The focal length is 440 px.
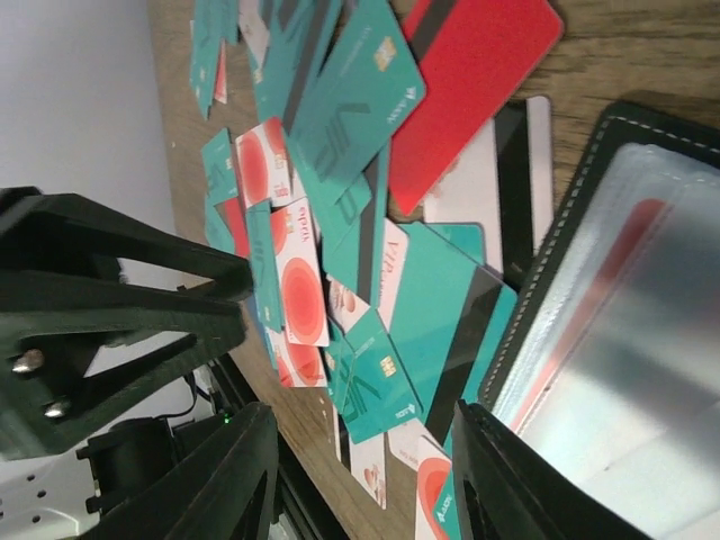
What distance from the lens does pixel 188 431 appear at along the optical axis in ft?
1.498

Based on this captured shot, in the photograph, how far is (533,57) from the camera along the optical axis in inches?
4.63

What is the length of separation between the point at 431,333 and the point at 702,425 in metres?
0.097

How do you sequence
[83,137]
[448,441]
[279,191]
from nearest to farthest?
[448,441], [279,191], [83,137]

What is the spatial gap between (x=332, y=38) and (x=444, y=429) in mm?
177

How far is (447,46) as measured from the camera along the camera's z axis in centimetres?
14.2

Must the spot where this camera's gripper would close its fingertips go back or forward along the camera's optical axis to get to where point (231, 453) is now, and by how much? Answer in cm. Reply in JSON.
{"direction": "back", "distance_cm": 2.5}

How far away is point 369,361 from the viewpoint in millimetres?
223

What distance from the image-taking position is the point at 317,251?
0.824ft

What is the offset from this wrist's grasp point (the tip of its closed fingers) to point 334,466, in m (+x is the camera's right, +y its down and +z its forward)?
(-0.017, 0.098, 0.200)

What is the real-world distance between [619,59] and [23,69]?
63.1 cm

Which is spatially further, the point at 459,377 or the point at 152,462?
the point at 152,462

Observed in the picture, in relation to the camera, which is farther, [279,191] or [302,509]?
[302,509]

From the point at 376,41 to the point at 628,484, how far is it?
16.5 centimetres

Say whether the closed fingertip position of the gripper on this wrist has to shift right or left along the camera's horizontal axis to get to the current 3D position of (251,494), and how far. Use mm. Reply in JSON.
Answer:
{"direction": "left", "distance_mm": 22}

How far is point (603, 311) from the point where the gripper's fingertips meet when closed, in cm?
6.2

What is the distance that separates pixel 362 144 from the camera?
19.0 centimetres

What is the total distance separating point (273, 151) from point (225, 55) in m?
0.100

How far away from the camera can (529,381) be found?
0.415 feet

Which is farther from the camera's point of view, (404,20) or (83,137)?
(83,137)

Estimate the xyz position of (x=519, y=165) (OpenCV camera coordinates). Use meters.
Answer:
(0.047, -0.031, 0.129)

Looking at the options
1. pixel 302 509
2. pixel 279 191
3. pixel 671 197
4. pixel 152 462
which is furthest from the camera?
pixel 152 462

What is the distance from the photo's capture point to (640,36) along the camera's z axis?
97 millimetres

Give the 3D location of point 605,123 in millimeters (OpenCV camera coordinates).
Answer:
(60, -35, 104)

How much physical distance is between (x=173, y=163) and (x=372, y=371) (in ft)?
1.413

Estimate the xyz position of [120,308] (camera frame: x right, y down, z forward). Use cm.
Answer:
(-7.1, 1.2, 13.1)

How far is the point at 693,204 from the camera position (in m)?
0.082
